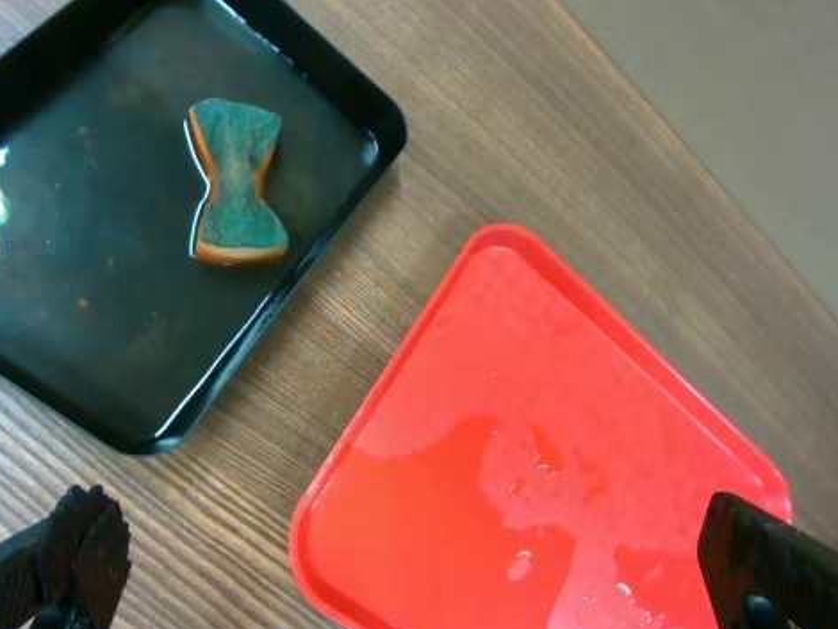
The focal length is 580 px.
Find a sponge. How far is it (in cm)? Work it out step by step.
Location: (243, 237)
Endpoints: (235, 104), (242, 263)
Apparent span = √((242 − 235)² + (263 − 104)²) = 159 px
Real span ≈ 9.3 cm
Distance from the camera = focal length × real span ÷ apparent span = 580 × 9.3 ÷ 159 = 33.9 cm
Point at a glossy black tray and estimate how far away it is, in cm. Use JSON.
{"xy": [16, 214], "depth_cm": 30.6}
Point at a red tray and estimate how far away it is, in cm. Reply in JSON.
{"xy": [532, 460], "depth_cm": 42.5}
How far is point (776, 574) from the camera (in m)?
0.075
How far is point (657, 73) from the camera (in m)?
0.535
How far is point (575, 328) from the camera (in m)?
0.462
